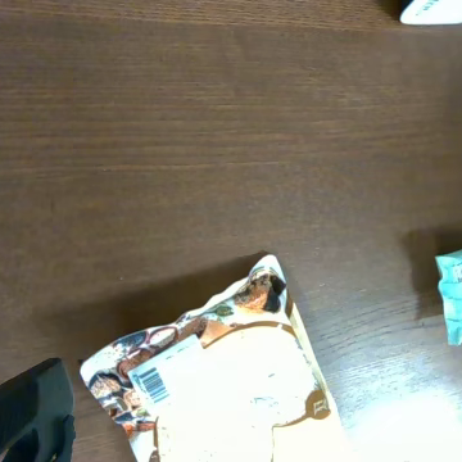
Hit the small white barcode seen at (152, 379) sideways toward the farthest side edge of the frame. Which way is that, right or left?
right

If only the gripper can be moved, which way, right or left, should it go in the camera image to line up with the small white barcode seen at (152, 379)?
left

